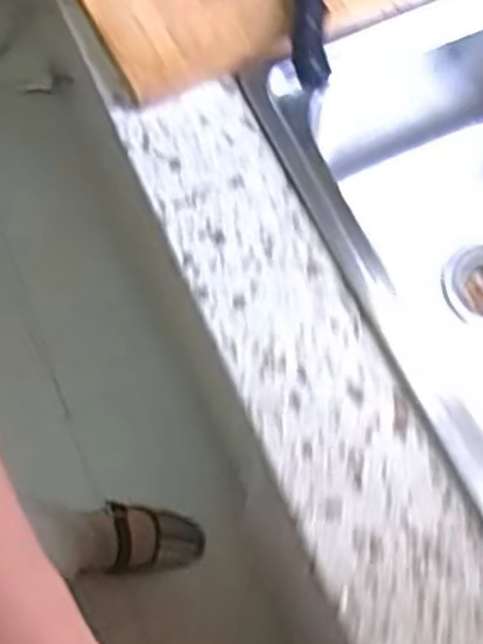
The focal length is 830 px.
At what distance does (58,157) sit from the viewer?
4.933 feet

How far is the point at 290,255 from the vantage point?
25.16 inches

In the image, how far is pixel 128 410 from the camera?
1.43 meters

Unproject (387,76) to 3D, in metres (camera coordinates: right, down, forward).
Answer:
(0.141, -0.236, 0.771)

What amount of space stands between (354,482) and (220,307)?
0.492 feet

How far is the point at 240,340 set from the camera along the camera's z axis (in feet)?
2.02

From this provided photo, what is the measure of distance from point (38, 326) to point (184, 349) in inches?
10.01

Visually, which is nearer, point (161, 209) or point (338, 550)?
point (338, 550)

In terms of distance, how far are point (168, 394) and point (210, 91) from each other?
2.668ft

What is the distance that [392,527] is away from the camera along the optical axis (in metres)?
0.58

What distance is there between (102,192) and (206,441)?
465 mm

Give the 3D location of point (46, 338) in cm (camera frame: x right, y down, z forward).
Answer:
(-33.0, 1.9, 146.2)

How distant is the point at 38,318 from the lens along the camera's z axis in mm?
1466

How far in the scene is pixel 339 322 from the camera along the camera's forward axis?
0.62 metres

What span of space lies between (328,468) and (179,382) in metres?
0.85

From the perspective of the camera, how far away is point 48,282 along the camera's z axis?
4.827 feet

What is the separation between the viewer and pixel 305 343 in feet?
2.01

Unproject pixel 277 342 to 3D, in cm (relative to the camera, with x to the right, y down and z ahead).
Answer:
(2.6, 1.2, 61.4)

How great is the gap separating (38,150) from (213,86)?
0.91 metres
